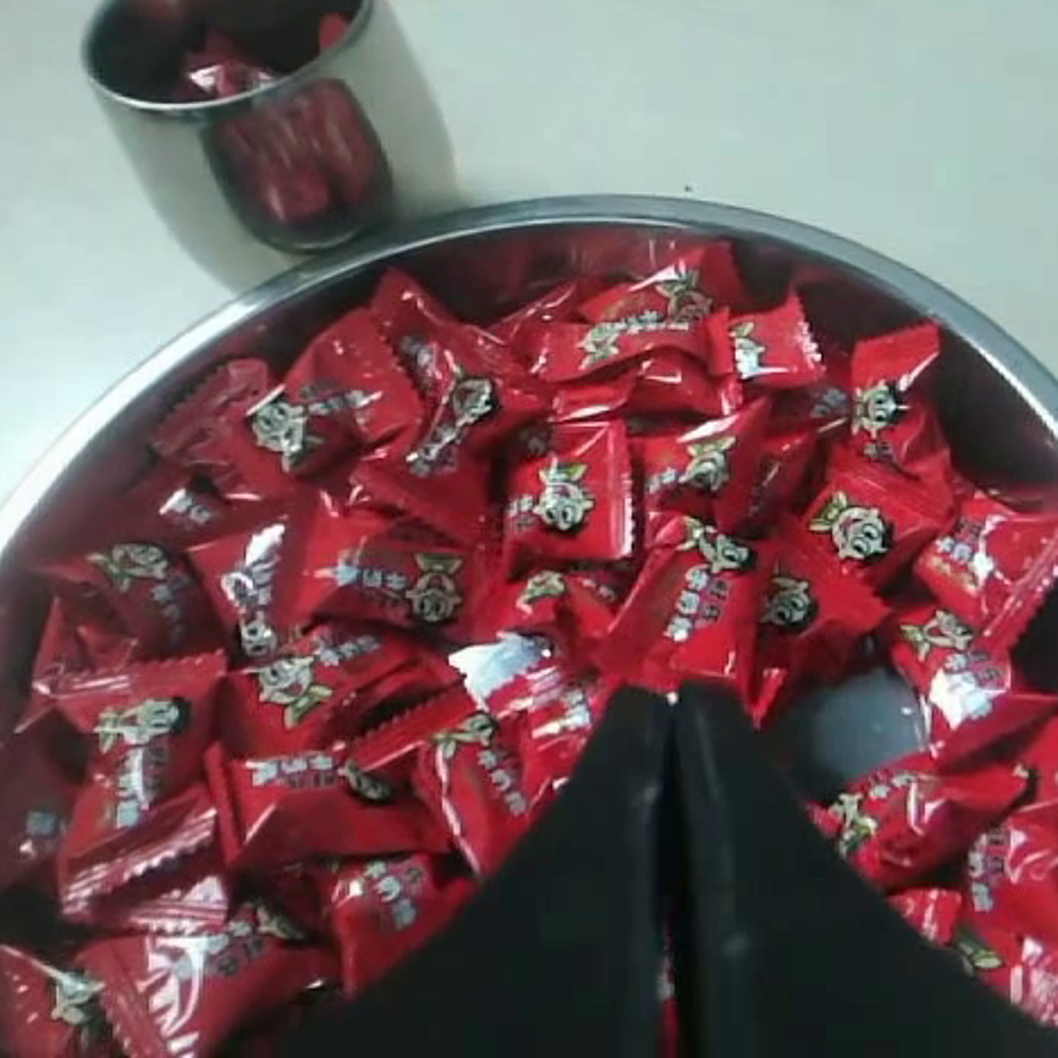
**Question:** Estimate depth: the cup.
**Answer:** about 23.6 centimeters

**Question:** Quick check: the bright red candy located at 1000,560 wider than 5 centimeters? (Y/N)
**Answer:** N

**Question:** Checking: how far is the bright red candy located at 1000,560 from my camera right now?
**Answer:** about 21.2 centimeters

